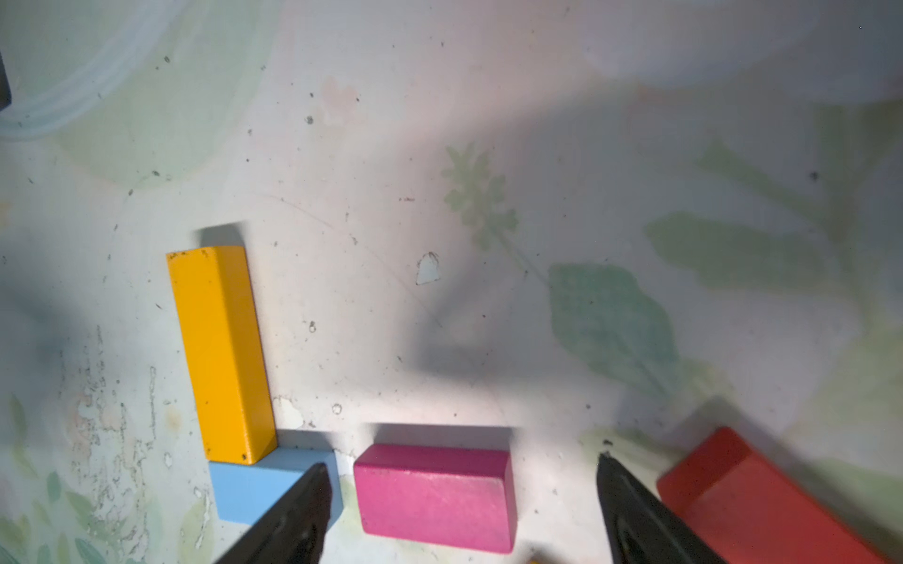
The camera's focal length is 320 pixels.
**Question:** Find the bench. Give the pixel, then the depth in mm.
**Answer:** This photo doesn't show any bench.

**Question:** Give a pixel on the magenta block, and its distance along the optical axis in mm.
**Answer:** [434, 492], 115 mm

